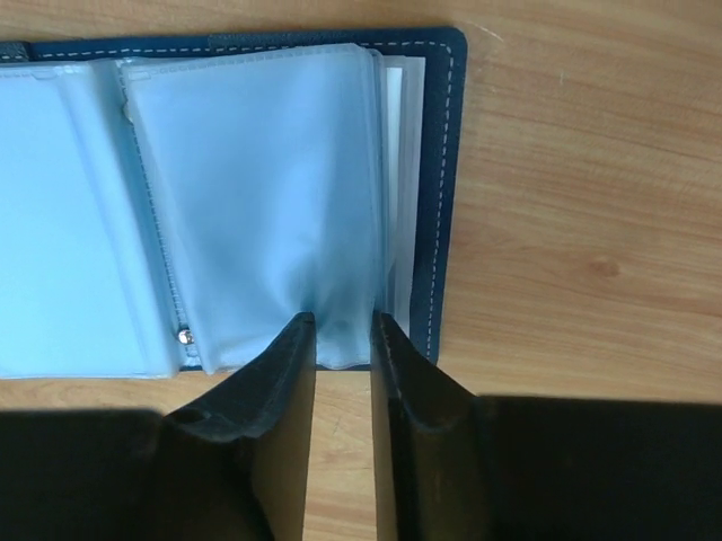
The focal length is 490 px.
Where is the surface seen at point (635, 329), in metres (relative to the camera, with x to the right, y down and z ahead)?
(0.087, 0.019, 0.156)

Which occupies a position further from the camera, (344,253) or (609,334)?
(609,334)

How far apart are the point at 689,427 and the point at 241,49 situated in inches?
4.44

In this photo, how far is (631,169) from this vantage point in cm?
13.0

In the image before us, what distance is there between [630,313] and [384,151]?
9.5 centimetres

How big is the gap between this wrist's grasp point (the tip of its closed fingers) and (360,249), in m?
0.031

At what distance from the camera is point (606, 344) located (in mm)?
160

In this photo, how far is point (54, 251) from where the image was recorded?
0.430ft

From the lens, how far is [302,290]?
0.453 feet

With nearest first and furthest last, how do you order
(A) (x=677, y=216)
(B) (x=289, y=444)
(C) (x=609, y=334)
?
1. (B) (x=289, y=444)
2. (A) (x=677, y=216)
3. (C) (x=609, y=334)

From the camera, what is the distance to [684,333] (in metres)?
0.157

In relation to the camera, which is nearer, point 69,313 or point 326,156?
point 326,156

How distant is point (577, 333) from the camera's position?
0.157 meters

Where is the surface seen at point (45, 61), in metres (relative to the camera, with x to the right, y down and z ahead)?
(-0.075, -0.050, 0.110)

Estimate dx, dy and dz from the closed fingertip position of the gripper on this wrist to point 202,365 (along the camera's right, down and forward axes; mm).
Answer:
(-39, 14, 6)

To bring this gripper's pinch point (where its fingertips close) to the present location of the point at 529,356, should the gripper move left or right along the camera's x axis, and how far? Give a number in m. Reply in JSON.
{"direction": "right", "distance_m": 0.068}

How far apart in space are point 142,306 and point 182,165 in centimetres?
4.7

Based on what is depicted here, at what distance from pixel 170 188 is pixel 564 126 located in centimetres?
10.2

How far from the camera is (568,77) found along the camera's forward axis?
0.118 m

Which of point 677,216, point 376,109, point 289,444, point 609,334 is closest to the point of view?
point 289,444

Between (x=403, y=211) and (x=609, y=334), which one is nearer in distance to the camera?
(x=403, y=211)

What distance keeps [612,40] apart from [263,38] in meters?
0.081

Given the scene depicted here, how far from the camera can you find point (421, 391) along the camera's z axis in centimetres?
8.5

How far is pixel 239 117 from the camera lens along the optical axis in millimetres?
114

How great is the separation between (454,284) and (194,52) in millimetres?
95

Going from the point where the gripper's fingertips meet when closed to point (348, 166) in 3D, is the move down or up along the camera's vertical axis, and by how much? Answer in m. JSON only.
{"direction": "up", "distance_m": 0.043}

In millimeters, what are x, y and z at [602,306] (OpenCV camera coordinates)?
(74, 11, 152)
